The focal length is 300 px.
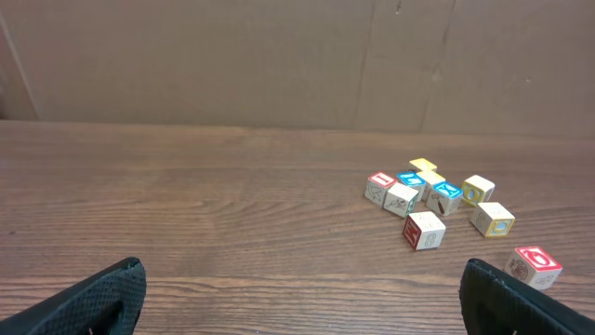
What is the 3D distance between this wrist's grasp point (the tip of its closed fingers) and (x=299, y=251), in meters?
0.239

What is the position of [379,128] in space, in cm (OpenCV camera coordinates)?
(17.2, -8.4, 64.1)

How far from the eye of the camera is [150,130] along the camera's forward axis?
1.898 ft

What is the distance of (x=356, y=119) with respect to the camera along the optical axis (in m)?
0.629

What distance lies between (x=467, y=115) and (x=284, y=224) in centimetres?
49.4

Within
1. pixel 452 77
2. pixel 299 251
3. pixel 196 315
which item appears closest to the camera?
pixel 196 315

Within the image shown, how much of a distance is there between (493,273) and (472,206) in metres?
0.390

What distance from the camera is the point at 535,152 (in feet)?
1.929

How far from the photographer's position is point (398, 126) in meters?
0.639

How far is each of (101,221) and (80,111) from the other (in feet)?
1.263

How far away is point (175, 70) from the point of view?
574 mm

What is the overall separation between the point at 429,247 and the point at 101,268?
347mm

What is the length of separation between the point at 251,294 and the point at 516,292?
9.65 inches

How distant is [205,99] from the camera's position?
602mm

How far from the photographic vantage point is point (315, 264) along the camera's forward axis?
0.314 metres

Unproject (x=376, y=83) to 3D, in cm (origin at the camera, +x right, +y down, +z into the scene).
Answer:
(15.1, -16.7, 59.2)

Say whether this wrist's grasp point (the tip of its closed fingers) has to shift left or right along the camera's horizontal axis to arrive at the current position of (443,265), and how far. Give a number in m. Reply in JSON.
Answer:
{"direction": "right", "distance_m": 0.157}

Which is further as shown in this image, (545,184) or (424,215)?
(545,184)

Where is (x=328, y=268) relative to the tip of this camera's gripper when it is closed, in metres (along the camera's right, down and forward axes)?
(0.032, 0.069, 0.216)

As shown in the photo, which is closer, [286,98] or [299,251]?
[299,251]

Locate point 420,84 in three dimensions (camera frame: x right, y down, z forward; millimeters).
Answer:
(242, -167, 597)

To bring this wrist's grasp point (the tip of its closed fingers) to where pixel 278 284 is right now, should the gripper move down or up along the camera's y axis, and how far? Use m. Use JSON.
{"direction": "down", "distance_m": 0.078}

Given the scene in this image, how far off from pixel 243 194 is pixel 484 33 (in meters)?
0.529

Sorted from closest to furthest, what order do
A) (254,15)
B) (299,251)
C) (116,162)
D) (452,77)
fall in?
1. (299,251)
2. (116,162)
3. (254,15)
4. (452,77)

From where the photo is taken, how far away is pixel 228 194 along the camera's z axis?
413 millimetres

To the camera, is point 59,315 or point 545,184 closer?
point 59,315

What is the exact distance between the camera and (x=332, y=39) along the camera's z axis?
551 mm
